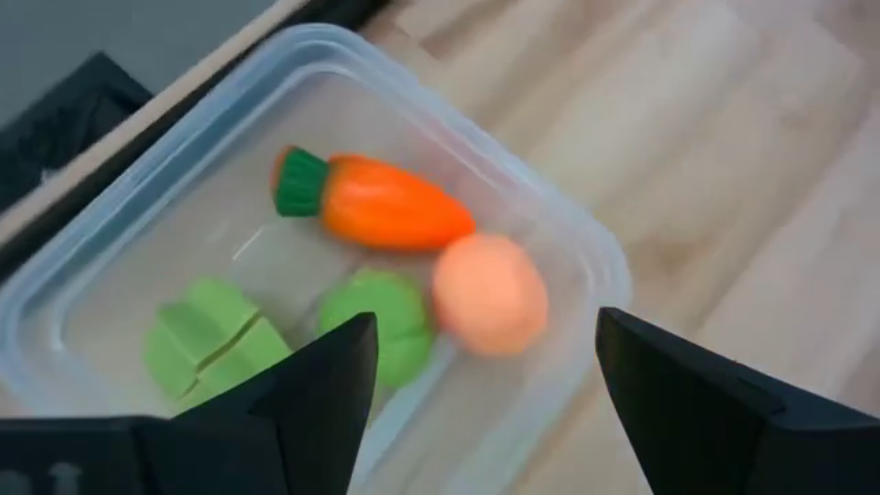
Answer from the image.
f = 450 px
Teleop here, how wide is the orange toy @ 382,208 so I can set the jaws (inches)?
Answer: 1.4 in
Whats the length of the orange toy @ 382,208
Answer in inches.
Answer: 3.5 in
Could you estimate how far the orange toy @ 382,208 is from the camera (inches)?
Answer: 7.4 in
